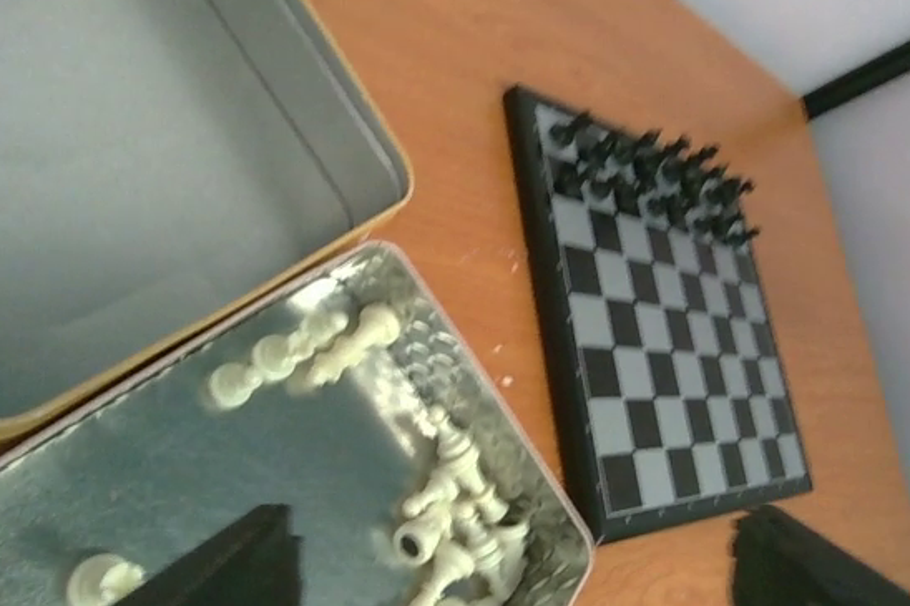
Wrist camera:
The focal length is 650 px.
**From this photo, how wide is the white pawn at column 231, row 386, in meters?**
0.018 m

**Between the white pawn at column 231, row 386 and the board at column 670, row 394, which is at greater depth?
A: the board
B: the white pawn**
A

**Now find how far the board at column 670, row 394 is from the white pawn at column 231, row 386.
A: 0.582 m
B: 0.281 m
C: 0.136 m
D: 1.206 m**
B

